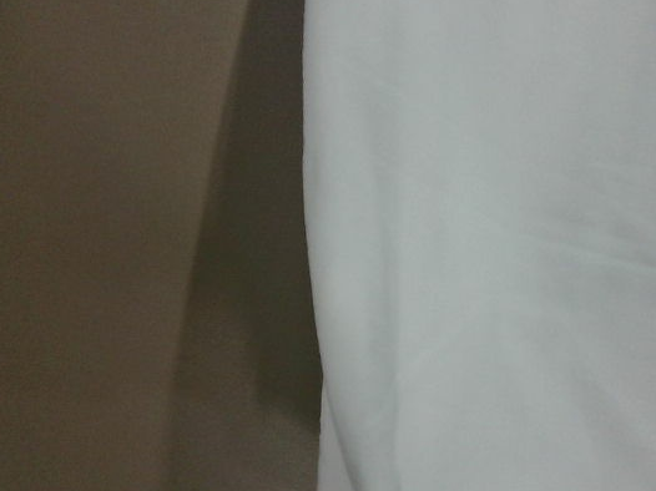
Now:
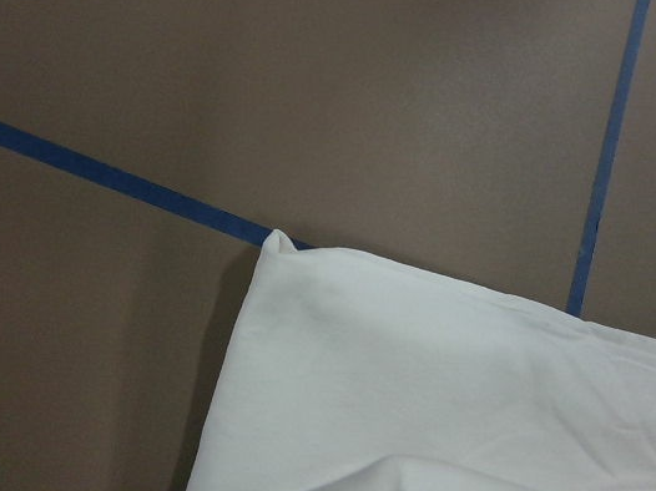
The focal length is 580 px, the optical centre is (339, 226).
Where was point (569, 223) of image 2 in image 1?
out of view
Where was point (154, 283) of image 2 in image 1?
out of view
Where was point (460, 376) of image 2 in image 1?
out of view
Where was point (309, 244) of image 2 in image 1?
out of view
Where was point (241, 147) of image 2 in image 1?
out of view
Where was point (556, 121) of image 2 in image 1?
out of view
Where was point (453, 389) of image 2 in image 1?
out of view
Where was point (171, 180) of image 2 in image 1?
out of view
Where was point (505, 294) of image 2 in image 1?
out of view
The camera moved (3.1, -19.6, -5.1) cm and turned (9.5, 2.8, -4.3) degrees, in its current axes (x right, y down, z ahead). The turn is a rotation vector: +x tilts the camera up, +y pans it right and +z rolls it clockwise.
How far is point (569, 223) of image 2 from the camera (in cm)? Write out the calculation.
Match in image 1: out of view, so can't triangulate
Depth: about 33.7 cm
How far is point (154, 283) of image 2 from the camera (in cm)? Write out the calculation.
Match in image 1: out of view, so can't triangulate
Depth: about 26.7 cm
